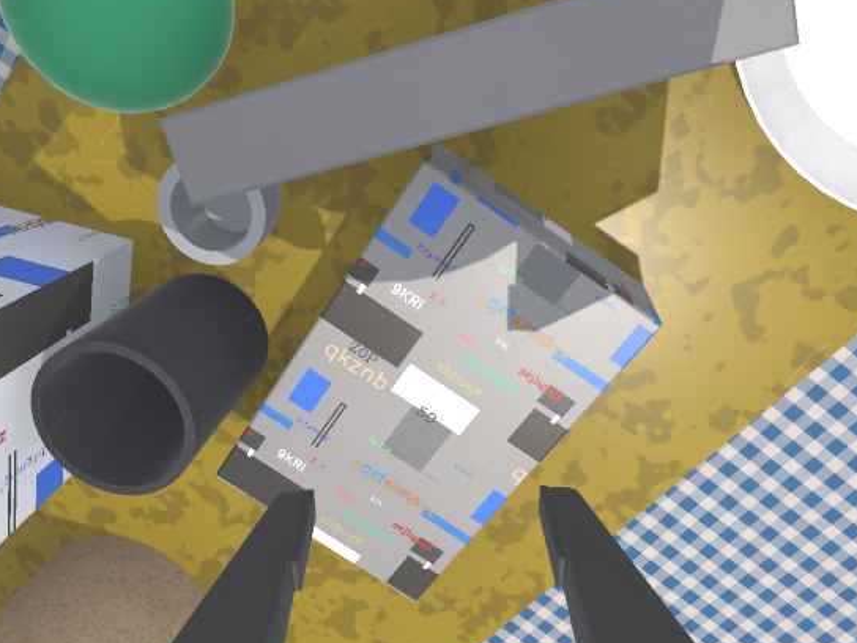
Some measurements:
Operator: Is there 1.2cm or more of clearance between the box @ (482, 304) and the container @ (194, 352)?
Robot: nope
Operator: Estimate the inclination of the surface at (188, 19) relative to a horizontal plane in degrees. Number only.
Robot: 62
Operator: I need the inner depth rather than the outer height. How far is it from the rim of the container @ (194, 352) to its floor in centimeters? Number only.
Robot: 5.4
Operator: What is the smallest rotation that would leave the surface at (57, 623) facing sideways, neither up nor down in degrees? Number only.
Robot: 1
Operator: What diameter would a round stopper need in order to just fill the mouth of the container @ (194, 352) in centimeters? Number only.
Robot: 4.1
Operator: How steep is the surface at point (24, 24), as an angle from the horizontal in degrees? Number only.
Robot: 28
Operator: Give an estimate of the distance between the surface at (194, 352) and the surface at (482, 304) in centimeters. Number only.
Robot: 8.1
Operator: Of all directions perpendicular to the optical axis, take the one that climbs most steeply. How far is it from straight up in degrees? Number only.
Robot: 68
